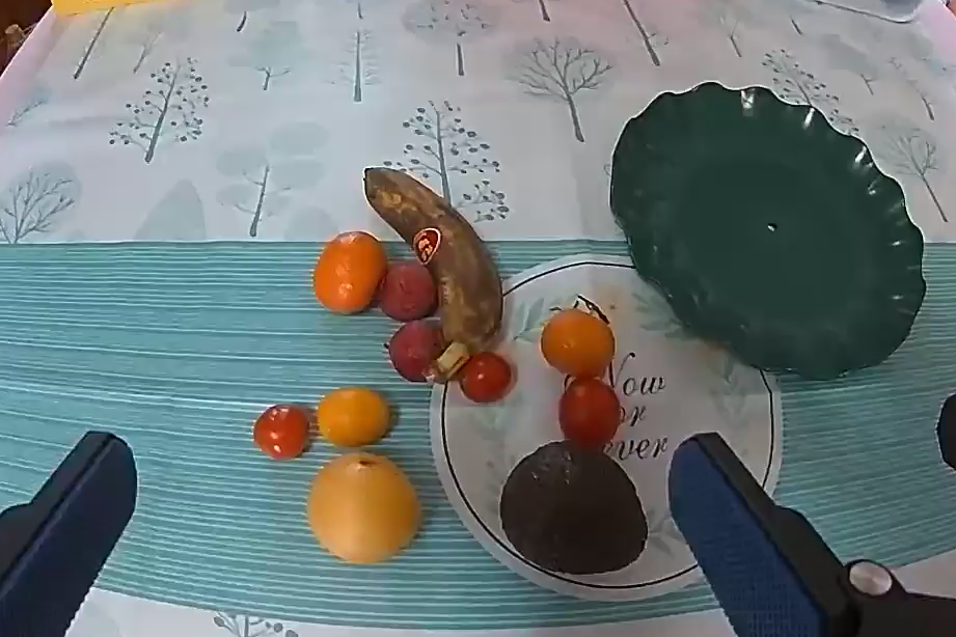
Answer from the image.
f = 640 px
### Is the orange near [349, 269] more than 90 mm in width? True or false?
False

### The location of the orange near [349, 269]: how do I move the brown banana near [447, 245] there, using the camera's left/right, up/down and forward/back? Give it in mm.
55 to the left, 13 down and 7 back

